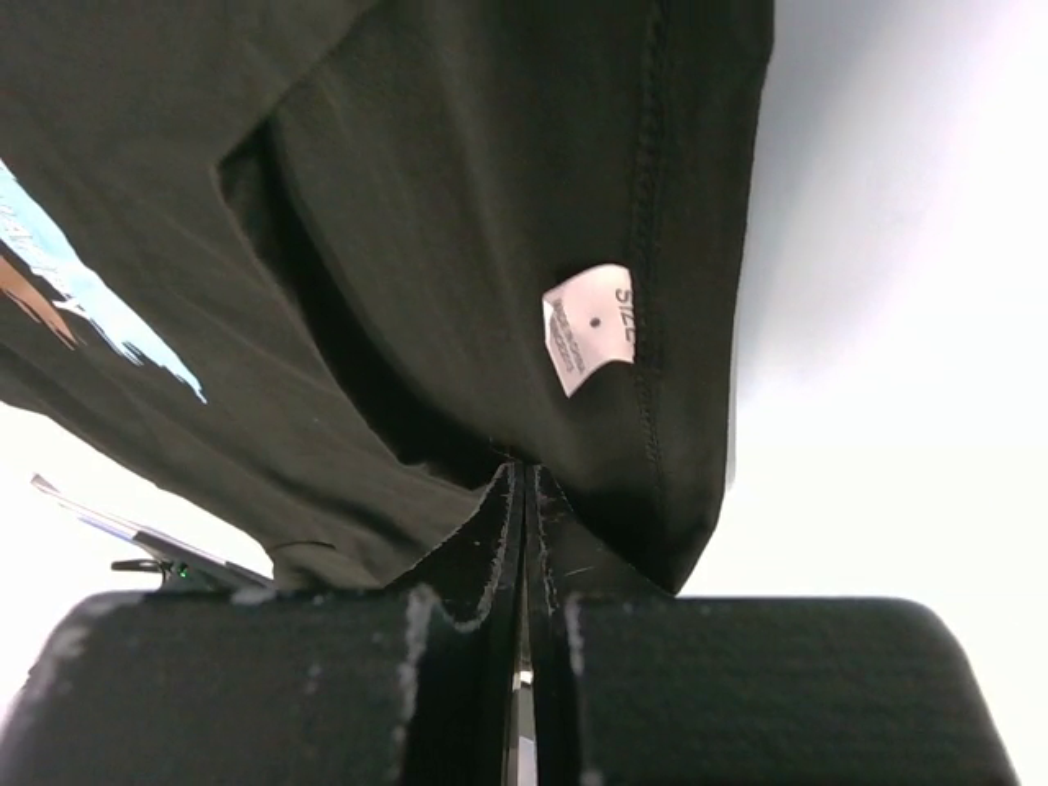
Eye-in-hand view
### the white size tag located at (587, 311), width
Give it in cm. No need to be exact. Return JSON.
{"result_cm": 2}

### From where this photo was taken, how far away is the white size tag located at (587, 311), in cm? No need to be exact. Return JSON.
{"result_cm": 13}

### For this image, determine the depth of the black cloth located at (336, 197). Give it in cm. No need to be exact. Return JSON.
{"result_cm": 15}

